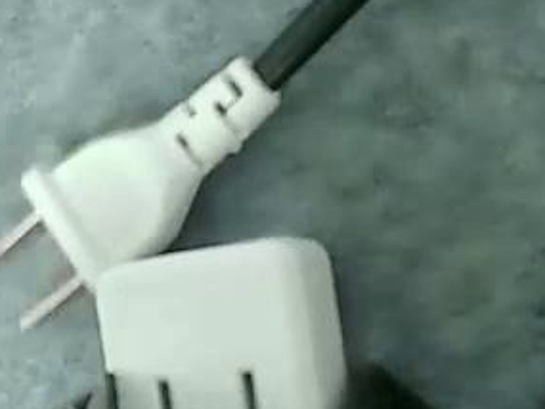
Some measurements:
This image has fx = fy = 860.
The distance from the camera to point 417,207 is 12 cm.
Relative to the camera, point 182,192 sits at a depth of 13 cm.
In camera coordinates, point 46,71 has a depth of 14 cm.
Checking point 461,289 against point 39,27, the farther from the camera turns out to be point 39,27.
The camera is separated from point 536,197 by 12 cm.
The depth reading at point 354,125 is 13 cm.
